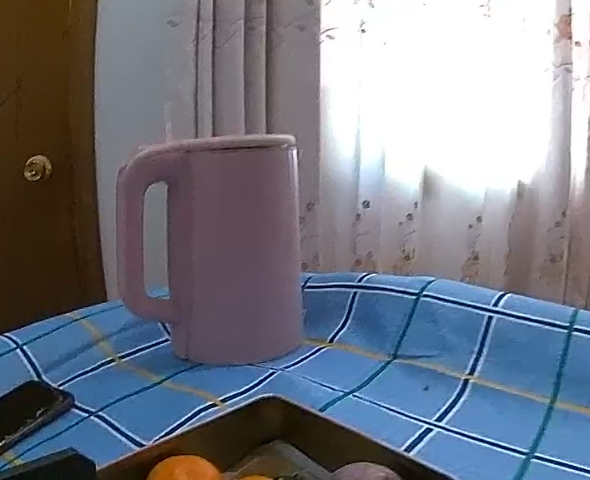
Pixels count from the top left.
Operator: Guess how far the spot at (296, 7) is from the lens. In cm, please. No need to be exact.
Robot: 106 cm
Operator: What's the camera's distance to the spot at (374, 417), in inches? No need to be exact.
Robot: 14 in
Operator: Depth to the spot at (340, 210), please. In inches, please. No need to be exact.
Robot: 46 in
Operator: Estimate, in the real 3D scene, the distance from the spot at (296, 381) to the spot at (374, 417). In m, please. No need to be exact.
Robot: 0.08 m
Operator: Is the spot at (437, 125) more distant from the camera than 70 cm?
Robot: Yep
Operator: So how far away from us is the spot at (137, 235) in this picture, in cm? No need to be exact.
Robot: 44 cm
